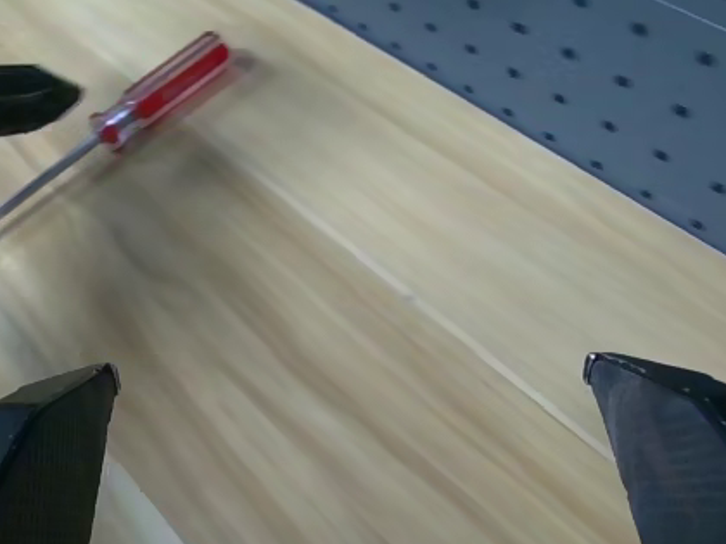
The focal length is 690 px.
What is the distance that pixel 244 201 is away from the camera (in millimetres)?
334

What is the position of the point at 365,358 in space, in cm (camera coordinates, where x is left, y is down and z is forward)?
(-0.1, 3.7, 28.9)

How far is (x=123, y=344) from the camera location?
0.300m

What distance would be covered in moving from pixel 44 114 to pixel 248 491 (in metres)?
0.175

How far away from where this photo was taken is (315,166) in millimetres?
341

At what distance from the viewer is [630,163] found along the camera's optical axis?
30.4 centimetres

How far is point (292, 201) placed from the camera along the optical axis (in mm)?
332

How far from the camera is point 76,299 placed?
1.030 ft

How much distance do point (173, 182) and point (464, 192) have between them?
0.474 feet

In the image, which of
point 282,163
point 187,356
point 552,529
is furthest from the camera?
point 282,163

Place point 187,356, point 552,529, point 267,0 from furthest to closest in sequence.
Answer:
point 267,0 → point 187,356 → point 552,529

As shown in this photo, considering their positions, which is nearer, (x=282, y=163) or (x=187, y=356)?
(x=187, y=356)

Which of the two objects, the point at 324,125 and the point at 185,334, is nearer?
the point at 185,334

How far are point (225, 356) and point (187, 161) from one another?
0.377 ft

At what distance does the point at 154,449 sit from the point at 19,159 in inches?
7.59

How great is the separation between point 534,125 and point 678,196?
70 mm

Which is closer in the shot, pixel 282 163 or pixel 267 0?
pixel 282 163

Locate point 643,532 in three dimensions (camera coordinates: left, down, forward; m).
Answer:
(-0.037, 0.034, 0.090)

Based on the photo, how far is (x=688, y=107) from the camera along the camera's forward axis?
0.264 meters

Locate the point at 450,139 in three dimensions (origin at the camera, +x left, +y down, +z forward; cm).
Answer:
(-4.2, -6.4, 34.2)

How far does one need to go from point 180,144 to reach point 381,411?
0.181 meters

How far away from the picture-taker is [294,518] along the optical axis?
258 millimetres

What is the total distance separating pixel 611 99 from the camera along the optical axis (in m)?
0.287
